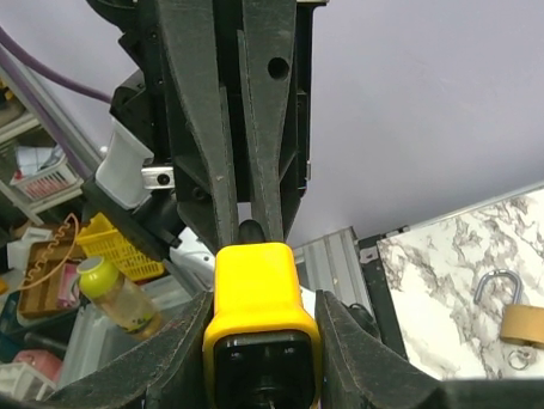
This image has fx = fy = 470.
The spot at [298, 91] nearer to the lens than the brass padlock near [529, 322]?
Yes.
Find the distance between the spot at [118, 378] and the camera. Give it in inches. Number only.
3.1
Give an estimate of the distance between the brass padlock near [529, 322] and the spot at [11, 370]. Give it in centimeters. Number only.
187.4
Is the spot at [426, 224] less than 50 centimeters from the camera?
No.
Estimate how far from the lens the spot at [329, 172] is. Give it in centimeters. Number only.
75.2
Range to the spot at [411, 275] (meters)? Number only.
0.704
